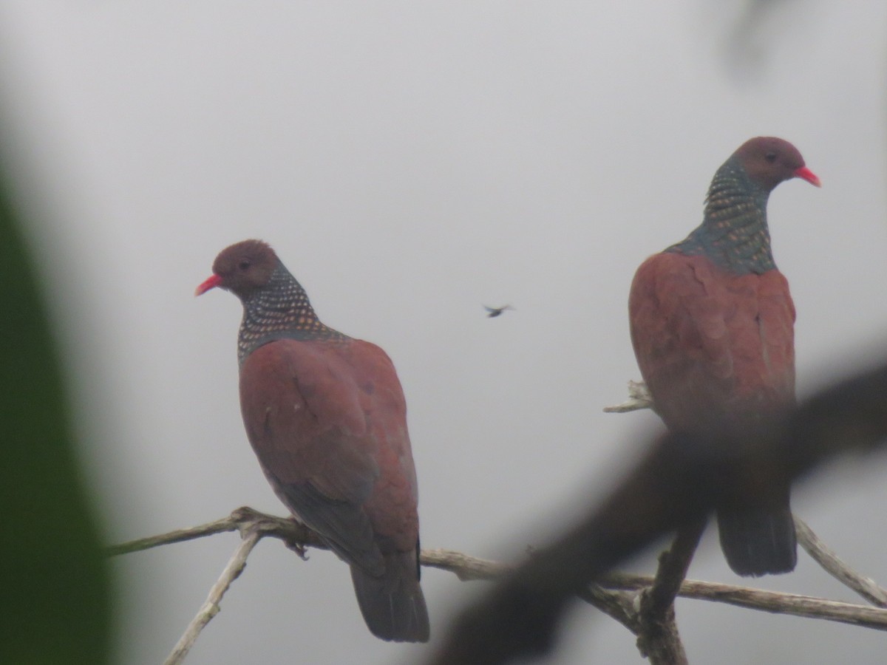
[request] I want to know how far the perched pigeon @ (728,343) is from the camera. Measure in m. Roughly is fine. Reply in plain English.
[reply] It's about 1.07 metres away.
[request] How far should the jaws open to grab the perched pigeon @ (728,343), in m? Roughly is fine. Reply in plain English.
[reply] About 0.12 metres across.
